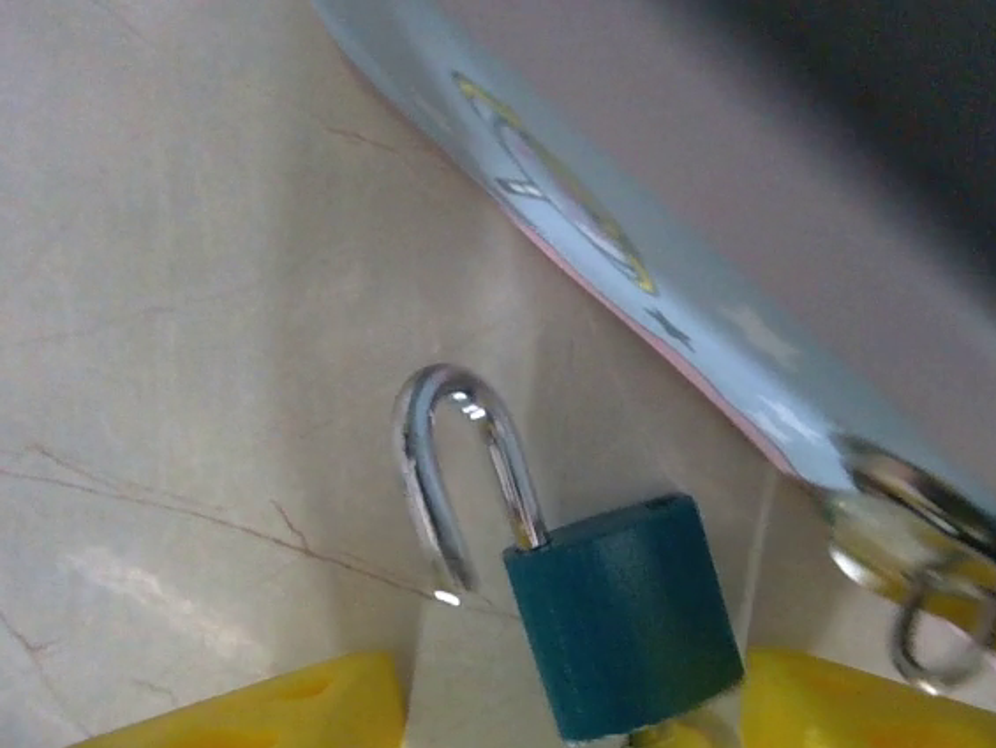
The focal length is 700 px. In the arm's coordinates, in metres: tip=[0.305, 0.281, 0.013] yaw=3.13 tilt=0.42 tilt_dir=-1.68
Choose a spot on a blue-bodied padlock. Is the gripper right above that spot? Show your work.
Blue-bodied padlock: pixel (617, 591)
Where the gripper would land: (566, 687)
Offset right in the picture: about 0.006 m
Offset up in the picture: about 0.016 m
Picture right, in the arm's axes = (cos(yaw), sin(yaw)) = (cos(3.13), sin(3.13)) = (-1.000, 0.012)
Picture up, in the arm's axes = (-sin(yaw), cos(yaw)) = (-0.012, -1.000)
Move = offset right * picture right + offset up * picture up = 0.006 * (-1.000, 0.012) + 0.016 * (-0.012, -1.000) = (-0.006, -0.016) m
Goal = tip + move = (0.305, 0.281) + (-0.006, -0.016) = (0.299, 0.265) m
Length of the move = sqrt((-0.006)^2 + (-0.016)^2) = 0.017 m
Lined up (within 0.02 m)? 0.017 < 0.02, so yes
